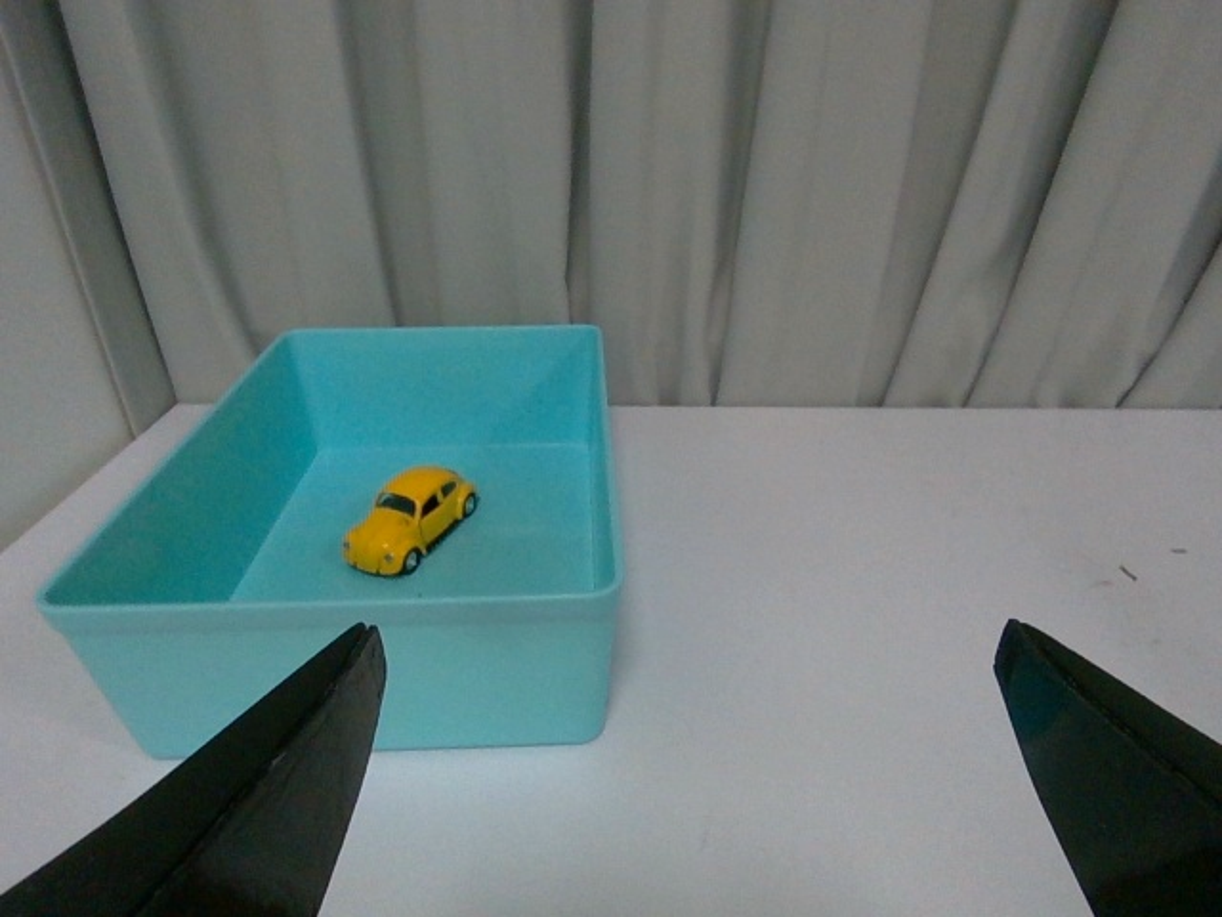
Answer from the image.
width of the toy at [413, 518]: 0.047 meters
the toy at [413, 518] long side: 0.090 meters
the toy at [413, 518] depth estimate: 0.475 meters
